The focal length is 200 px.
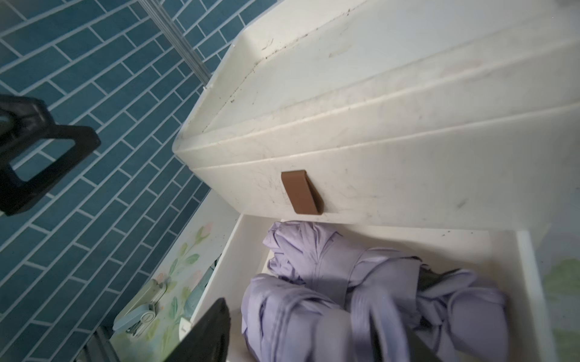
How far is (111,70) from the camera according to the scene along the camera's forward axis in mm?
536

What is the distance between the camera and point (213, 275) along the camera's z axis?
0.706ft

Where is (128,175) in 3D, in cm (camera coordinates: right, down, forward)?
(-46.1, -3.1, 57.0)

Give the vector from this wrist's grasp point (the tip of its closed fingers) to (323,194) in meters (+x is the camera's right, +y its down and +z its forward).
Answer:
(0.021, -0.046, 0.050)

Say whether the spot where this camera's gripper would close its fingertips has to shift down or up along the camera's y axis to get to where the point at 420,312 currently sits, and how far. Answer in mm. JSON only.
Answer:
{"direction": "down", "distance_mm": 21}

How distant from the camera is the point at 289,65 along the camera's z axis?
197 millimetres

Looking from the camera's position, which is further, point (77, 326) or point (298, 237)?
point (77, 326)

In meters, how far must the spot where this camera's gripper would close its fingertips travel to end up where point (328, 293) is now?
0.07

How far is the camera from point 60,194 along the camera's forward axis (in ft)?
1.54

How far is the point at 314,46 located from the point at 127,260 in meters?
0.69

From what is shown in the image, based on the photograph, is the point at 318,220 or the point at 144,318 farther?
the point at 144,318

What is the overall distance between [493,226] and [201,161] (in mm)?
211

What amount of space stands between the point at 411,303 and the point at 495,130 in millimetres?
100

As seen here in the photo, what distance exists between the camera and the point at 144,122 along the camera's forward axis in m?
0.60

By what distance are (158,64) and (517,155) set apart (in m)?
0.81

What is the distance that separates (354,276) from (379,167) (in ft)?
0.28

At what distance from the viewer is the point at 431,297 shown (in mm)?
128

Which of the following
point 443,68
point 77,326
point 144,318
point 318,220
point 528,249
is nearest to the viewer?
point 443,68

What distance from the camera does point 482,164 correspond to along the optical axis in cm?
8.9

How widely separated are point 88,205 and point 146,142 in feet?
0.67

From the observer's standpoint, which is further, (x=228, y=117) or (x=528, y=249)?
(x=228, y=117)

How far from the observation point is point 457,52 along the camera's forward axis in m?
0.07

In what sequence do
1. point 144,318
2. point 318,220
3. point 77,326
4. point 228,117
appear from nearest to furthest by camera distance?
point 318,220
point 228,117
point 144,318
point 77,326

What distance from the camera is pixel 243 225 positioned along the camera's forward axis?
244 millimetres

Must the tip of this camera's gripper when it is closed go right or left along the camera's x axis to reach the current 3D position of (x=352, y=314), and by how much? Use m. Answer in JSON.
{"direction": "right", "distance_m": 0.030}

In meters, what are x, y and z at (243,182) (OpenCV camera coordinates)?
(-0.043, -0.004, 0.179)

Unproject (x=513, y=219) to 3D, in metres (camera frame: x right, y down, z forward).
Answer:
(0.117, 0.016, 0.108)
